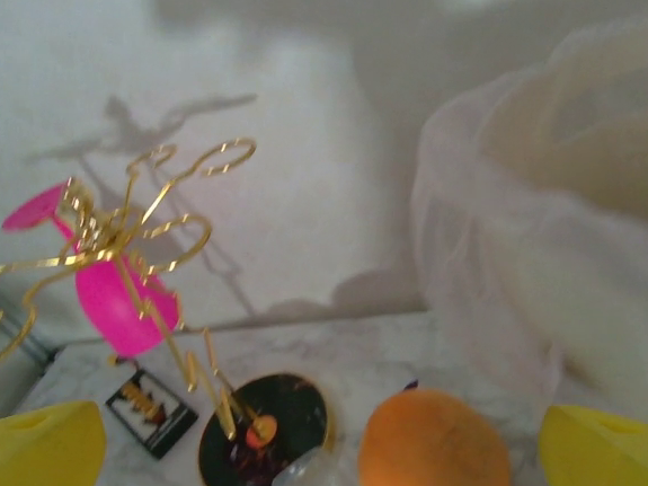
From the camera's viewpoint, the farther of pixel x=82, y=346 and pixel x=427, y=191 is pixel x=82, y=346.
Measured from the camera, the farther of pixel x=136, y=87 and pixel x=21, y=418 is pixel x=136, y=87.
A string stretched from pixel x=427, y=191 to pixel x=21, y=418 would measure 0.140 m.
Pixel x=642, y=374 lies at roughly 0.129 m from the camera.
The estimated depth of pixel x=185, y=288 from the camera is 0.623 m.
